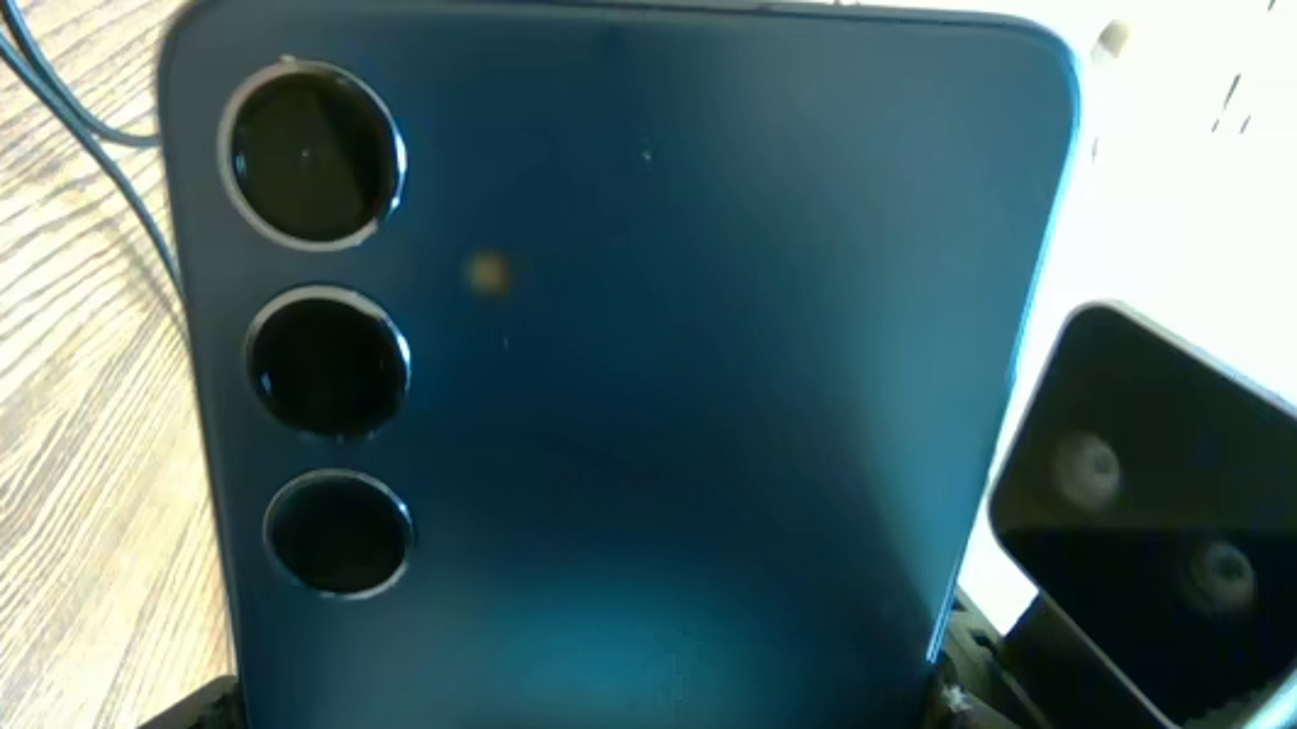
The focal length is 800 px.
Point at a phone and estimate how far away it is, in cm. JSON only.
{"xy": [610, 247], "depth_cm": 6.9}
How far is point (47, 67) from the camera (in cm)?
28.1
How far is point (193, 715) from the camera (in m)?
0.083
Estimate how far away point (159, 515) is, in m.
0.348
